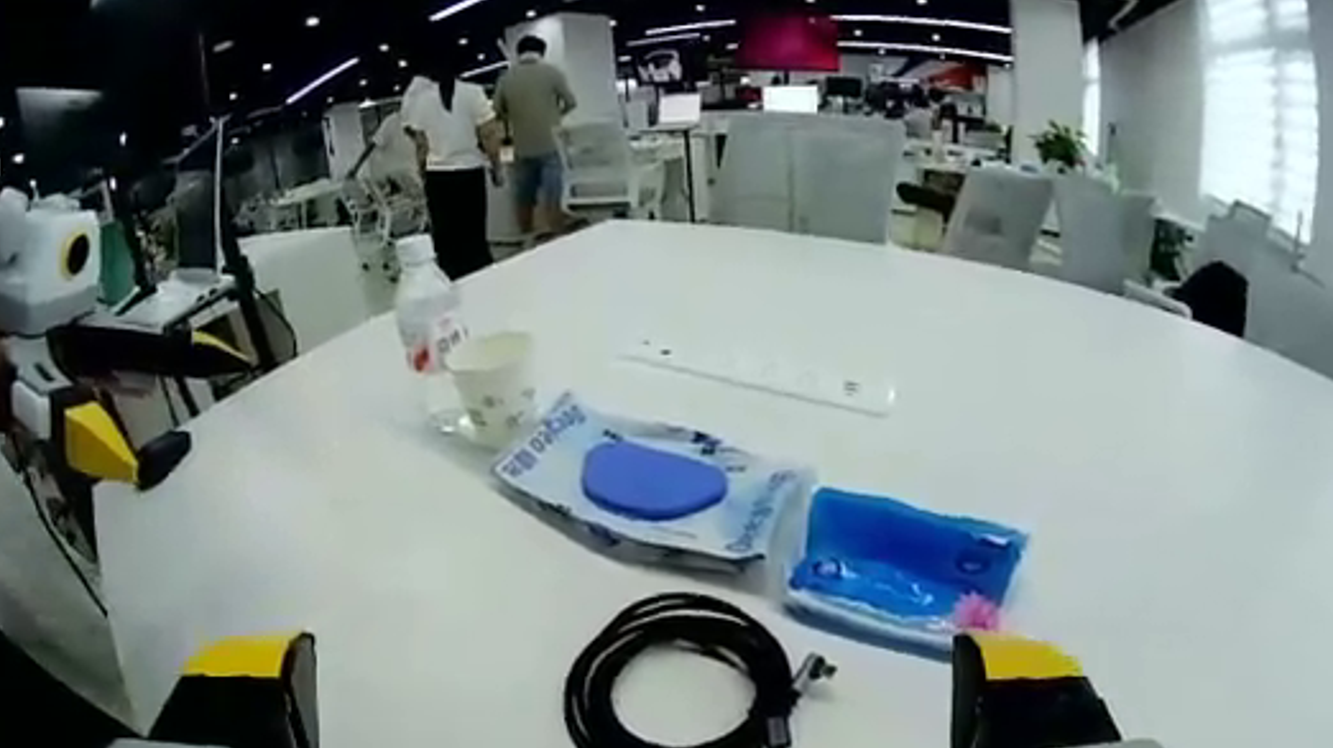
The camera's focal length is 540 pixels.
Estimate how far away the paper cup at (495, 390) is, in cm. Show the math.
Real span ≈ 6.1 cm
Edge pixels: (462, 392), (533, 388)
Span in the image = √((533 − 462)² + (392 − 388)²) = 71 px
Depth = focal length × real span ÷ span in the image = 540 × 6.1 ÷ 71 = 46.4 cm
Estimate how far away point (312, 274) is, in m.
1.907
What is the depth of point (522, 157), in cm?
352.0
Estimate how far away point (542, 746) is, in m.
0.234
